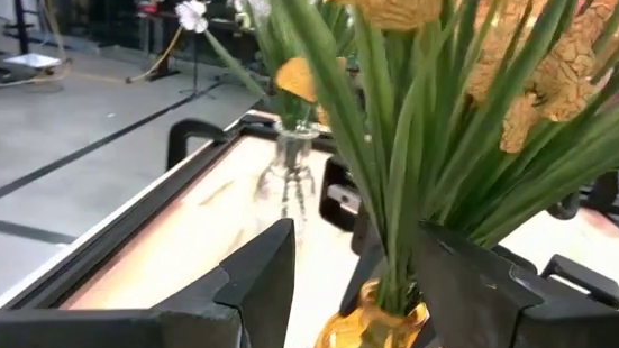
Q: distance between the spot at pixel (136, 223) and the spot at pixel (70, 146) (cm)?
242.3

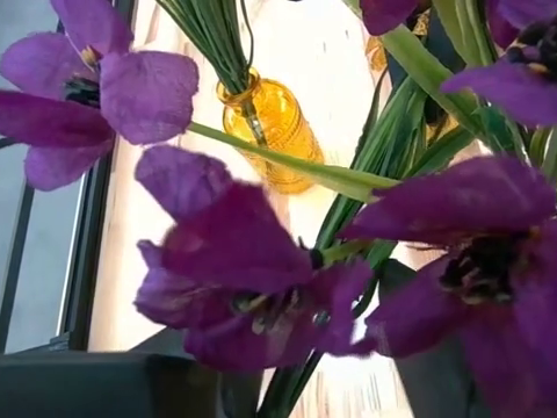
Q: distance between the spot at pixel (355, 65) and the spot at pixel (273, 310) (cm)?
37.1

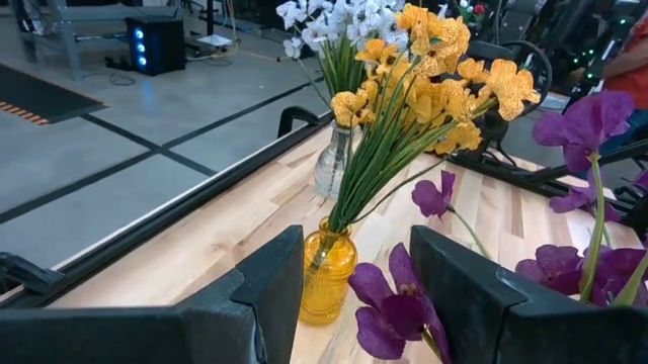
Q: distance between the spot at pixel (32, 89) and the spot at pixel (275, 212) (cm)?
302.0

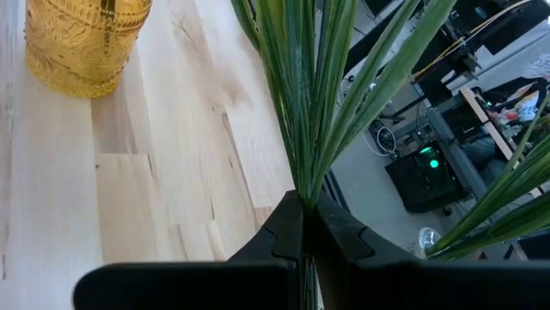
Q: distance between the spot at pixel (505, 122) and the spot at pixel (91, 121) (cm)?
323.6

